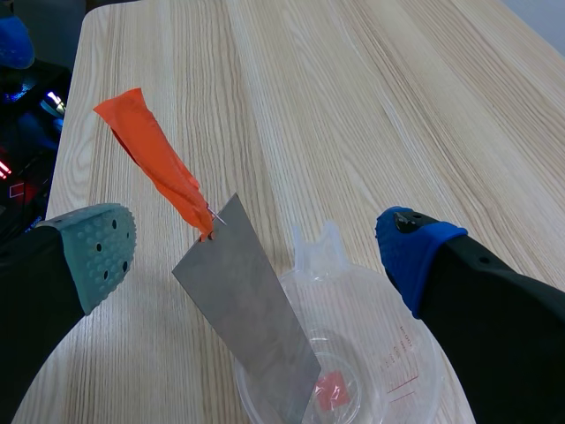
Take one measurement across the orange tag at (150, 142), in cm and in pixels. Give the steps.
Real size ≈ 5.0 cm
Edges: (115, 97), (212, 222)
Size in pixels = √((212 − 115)² + (222 − 97)²) = 158 px
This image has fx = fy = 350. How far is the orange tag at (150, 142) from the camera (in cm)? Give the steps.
Distance from the camera = focal length × real size / size in pixels = 350 × 5.0 / 158 = 11.1 cm
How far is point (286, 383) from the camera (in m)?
0.189
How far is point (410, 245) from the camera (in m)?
0.099
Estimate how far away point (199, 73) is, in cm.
40.9
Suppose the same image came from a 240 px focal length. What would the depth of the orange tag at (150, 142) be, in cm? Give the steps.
Distance from the camera = focal length × real size / size in pixels = 240 × 5.0 / 158 = 7.6 cm
